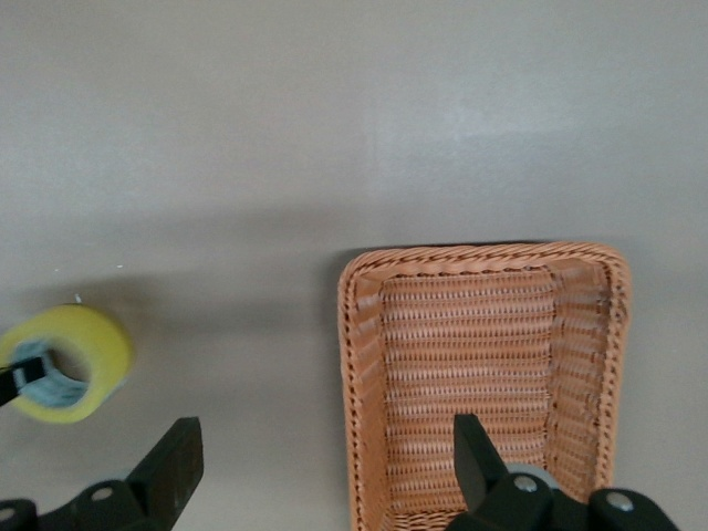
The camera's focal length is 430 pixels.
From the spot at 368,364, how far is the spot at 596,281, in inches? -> 8.6
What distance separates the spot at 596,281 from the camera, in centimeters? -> 37.3
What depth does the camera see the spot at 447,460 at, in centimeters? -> 45.9
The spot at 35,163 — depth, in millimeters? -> 416
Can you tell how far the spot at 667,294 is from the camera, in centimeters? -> 41.4
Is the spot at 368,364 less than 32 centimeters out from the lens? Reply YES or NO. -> NO
